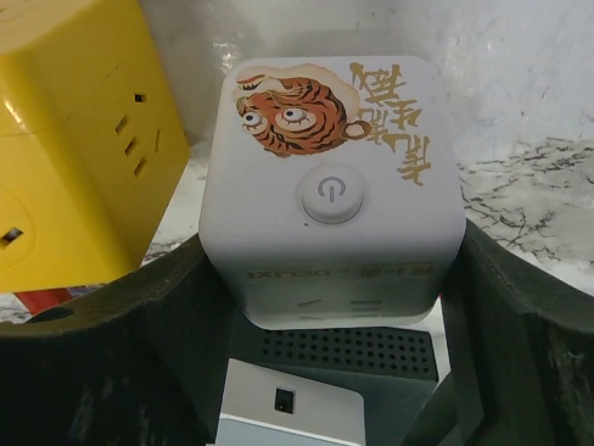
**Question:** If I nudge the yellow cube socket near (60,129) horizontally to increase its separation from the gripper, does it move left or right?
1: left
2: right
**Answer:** 1

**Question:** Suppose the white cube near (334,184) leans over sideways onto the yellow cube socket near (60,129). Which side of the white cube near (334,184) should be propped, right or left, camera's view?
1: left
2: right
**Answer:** 1

